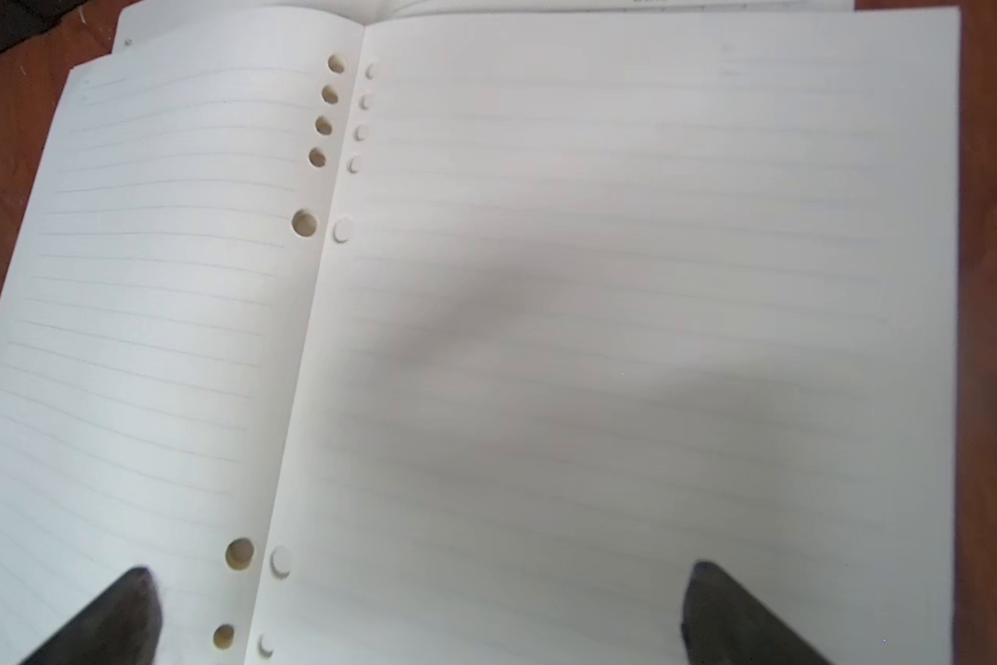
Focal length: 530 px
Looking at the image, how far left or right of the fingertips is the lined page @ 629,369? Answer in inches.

1.9 in right

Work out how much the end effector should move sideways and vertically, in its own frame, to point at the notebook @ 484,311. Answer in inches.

0.6 in right; 0.8 in up

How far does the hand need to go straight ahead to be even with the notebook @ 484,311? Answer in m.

0.064 m

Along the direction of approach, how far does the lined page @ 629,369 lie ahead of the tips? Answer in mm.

46 mm

